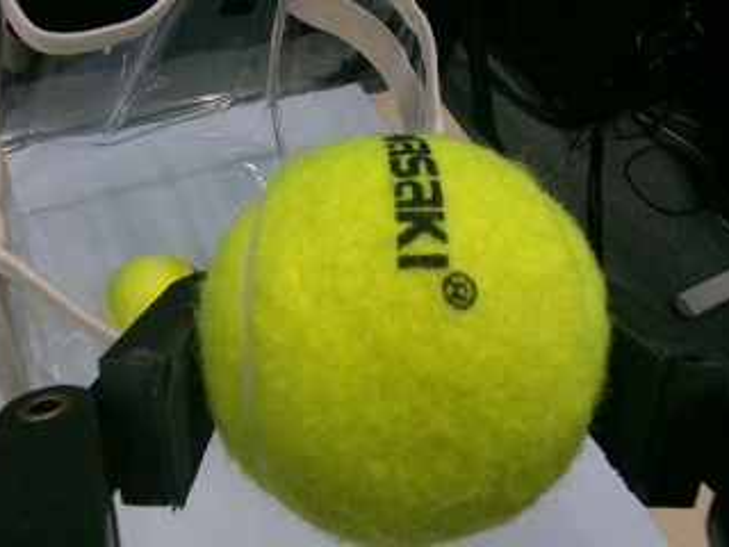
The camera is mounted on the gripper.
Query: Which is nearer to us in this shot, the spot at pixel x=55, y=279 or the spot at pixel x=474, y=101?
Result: spot at pixel x=55, y=279
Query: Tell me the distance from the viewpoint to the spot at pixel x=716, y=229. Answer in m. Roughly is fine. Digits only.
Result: 1.49
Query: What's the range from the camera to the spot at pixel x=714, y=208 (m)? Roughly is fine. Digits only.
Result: 1.53
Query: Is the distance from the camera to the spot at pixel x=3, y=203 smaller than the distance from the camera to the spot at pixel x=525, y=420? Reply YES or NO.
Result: NO
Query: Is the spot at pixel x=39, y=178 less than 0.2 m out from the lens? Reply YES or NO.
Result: NO
